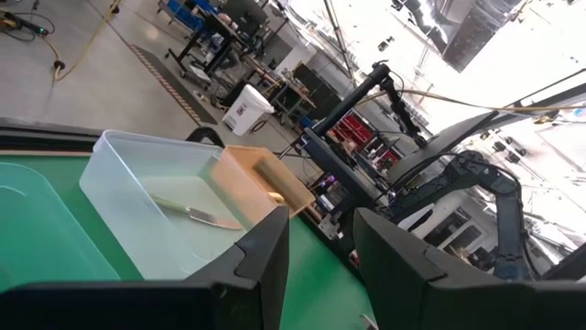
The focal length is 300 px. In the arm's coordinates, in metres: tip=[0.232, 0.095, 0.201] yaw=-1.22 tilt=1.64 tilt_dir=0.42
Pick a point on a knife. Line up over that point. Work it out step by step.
Knife: pixel (194, 213)
Going straight down, the gripper lands: below the picture
Error right in the picture ≈ -0.032 m
Error up in the picture ≈ 0.311 m
Picture right, in the arm's axes = (cos(yaw), sin(yaw)) = (cos(-1.22), sin(-1.22)) = (0.344, -0.939)
Picture up, in the arm's axes = (-sin(yaw), cos(yaw)) = (0.939, 0.344)
Move = error right * picture right + error up * picture up = -0.032 * (0.344, -0.939) + 0.311 * (0.939, 0.344) = (0.281, 0.137) m
Goal = tip + move = (0.232, 0.095) + (0.281, 0.137) = (0.513, 0.232) m
Length of the move = sqrt(0.281^2 + 0.137^2) = 0.313 m
Lined up already (within 0.02 m)? 0.313 >= 0.02, so no
